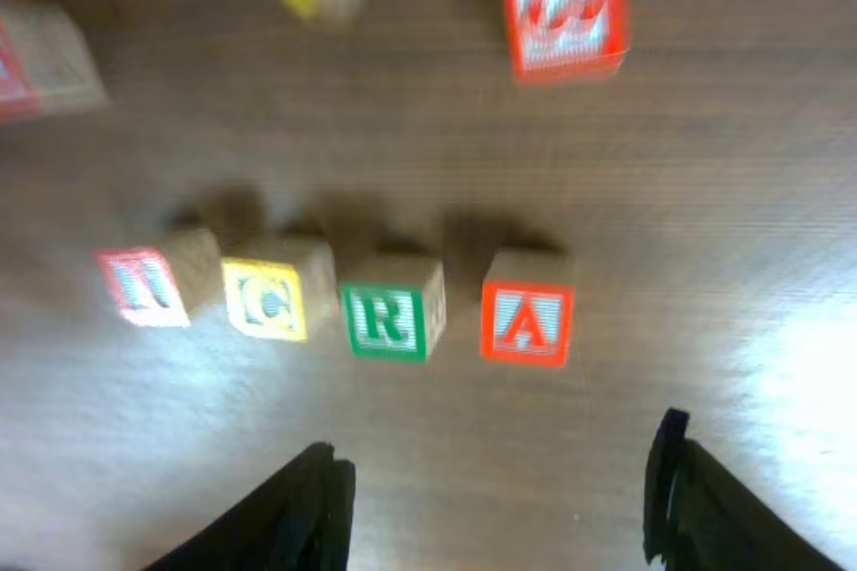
How far is the yellow block @ (261, 283) from the end effector fingertips (centimetres)? A rough figure will do. Don't use digits.

Twelve centimetres

